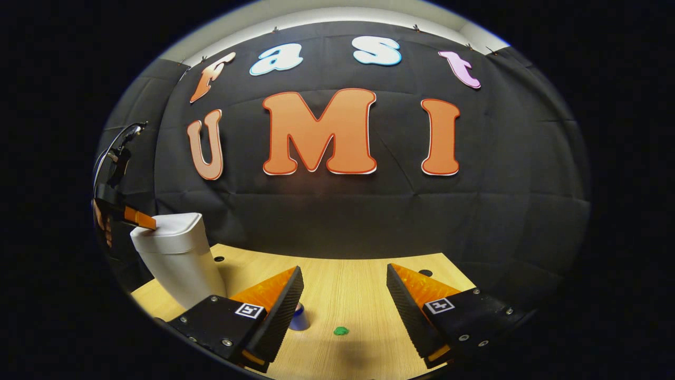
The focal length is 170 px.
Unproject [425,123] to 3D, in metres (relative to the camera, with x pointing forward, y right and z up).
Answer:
(0.466, 0.297, 0.272)

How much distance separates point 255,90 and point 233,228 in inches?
24.92

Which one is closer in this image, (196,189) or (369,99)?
(369,99)

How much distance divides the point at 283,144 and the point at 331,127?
16.6 centimetres

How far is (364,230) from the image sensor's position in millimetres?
576

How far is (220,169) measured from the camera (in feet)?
1.71

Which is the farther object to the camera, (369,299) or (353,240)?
(353,240)

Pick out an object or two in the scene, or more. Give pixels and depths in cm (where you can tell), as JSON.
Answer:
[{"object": "paper", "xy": [341, 331]}, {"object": "white bin", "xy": [176, 258]}, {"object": "can", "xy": [301, 320], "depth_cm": 24.6}, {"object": "wooden table", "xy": [342, 285], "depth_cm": 46.6}]

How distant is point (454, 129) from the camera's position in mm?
460

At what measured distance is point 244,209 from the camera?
572 millimetres

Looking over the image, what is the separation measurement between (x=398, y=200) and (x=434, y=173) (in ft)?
0.55

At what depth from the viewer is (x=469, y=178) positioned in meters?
0.50

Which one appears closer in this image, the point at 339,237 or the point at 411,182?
the point at 411,182

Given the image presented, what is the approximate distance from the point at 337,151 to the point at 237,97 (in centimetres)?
47.7

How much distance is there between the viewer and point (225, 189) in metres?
0.55

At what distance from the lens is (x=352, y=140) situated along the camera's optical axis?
1.600ft

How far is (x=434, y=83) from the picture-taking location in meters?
0.42

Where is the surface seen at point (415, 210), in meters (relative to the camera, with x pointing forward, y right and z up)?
(0.548, 0.273, -0.062)
